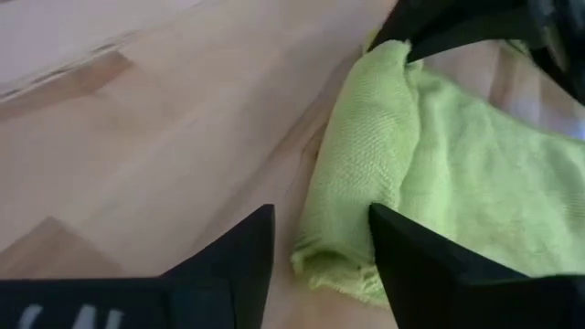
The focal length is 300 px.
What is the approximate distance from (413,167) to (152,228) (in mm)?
118

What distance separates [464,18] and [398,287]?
0.14 metres

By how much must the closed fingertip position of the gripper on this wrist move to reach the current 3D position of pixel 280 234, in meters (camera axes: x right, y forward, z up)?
(-0.017, 0.007, -0.008)

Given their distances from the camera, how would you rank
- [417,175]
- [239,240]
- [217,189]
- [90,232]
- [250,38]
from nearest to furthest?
[239,240] → [90,232] → [217,189] → [417,175] → [250,38]

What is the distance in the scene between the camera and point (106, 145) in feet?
0.37

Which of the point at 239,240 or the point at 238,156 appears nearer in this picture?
the point at 239,240

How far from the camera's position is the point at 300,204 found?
0.414 feet

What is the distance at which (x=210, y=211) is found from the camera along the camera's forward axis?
0.11 m

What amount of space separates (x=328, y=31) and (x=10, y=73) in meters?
0.18

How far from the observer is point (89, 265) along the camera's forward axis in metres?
0.09

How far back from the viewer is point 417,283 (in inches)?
2.83

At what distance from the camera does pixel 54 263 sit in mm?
89

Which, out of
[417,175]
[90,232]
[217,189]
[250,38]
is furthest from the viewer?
[250,38]

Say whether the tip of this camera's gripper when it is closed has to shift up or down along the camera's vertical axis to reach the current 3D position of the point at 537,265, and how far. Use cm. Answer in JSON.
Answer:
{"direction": "down", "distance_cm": 3.1}

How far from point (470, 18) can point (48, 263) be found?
8.01 inches

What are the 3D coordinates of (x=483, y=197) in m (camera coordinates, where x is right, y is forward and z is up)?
(0.098, 0.155, -0.017)

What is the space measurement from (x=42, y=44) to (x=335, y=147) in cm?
13.3

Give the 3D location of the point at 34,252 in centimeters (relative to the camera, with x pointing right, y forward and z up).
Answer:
(-7.9, 8.8, -2.6)

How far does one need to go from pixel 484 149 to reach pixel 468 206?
0.04 m

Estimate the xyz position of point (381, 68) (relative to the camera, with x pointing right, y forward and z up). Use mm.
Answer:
(40, 138, 45)

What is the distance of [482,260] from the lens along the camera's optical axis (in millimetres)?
65

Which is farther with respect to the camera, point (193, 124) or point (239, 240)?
point (193, 124)

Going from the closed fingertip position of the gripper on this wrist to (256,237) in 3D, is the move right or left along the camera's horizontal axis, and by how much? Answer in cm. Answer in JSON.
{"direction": "left", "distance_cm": 2.1}

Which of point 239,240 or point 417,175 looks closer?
point 239,240

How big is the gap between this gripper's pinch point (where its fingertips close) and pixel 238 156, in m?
0.05

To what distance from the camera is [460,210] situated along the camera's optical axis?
14.7 centimetres

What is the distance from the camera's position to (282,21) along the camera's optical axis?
0.20m
